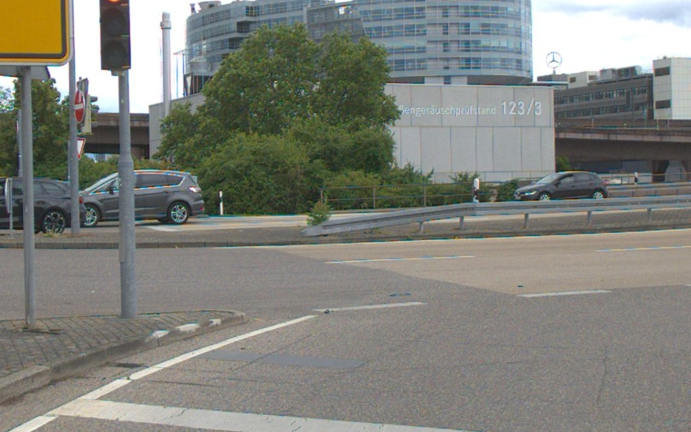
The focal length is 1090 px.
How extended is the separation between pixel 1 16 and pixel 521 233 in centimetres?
1896

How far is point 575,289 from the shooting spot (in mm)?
15081

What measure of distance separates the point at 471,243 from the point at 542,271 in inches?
259

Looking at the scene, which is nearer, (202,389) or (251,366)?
(202,389)

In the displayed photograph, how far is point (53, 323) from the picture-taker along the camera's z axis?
10.6 metres

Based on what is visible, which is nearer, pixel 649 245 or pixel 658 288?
pixel 658 288

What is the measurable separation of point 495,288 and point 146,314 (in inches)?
213

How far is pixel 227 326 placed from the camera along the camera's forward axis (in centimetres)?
1110

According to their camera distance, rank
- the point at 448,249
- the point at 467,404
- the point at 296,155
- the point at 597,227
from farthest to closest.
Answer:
the point at 296,155, the point at 597,227, the point at 448,249, the point at 467,404

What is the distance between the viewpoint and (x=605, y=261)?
63.9 ft

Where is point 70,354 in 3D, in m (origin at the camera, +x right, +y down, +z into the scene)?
(-2.15, 1.03, 8.43)

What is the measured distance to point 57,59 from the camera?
10.0 meters

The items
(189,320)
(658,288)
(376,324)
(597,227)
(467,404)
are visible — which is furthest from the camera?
(597,227)

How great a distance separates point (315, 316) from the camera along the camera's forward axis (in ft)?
40.4

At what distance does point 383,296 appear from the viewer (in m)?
14.2

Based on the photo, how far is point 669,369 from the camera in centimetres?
892

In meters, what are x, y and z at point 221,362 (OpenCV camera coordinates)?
(-1.00, 1.13, 8.84)

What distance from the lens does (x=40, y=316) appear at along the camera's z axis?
479 inches

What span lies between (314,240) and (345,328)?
1326 cm

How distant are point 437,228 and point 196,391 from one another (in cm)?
2047

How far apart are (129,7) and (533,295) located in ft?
21.5

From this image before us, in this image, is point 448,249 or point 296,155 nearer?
point 448,249

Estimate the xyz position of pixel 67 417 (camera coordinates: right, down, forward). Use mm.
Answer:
(-1740, 1204, 6770)
